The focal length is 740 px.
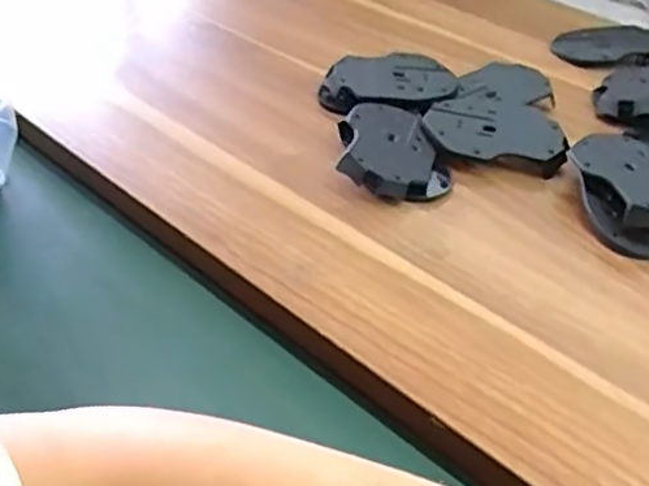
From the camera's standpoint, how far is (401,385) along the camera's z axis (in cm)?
43.2

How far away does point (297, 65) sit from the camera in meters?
0.709

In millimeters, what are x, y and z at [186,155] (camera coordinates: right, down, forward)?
(-108, -69, 582)

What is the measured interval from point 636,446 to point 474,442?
0.091 m

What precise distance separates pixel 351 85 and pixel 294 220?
0.614ft

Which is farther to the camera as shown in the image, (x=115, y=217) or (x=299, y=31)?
(x=299, y=31)

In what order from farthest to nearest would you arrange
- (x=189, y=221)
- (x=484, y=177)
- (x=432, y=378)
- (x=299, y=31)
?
1. (x=299, y=31)
2. (x=484, y=177)
3. (x=189, y=221)
4. (x=432, y=378)

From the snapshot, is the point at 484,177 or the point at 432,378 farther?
the point at 484,177

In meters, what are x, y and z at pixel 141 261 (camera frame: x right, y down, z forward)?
(-0.138, 0.014, 0.556)

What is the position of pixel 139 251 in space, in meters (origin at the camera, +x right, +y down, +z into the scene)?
(-0.139, 0.006, 0.558)

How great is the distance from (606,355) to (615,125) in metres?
0.281

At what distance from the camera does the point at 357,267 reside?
498mm

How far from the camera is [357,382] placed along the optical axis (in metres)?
0.451

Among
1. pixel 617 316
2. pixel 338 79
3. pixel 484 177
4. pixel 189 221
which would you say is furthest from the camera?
pixel 338 79

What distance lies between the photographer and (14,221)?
22.81 inches

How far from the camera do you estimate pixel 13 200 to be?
59.9cm

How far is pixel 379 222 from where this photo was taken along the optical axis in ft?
1.798

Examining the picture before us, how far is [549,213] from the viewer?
0.570 metres

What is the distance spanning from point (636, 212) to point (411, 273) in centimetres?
16.8

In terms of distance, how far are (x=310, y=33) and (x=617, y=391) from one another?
0.484 metres

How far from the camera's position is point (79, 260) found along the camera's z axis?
0.563 metres

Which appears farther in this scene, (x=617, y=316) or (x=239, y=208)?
(x=239, y=208)

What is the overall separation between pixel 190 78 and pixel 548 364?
1.515 ft
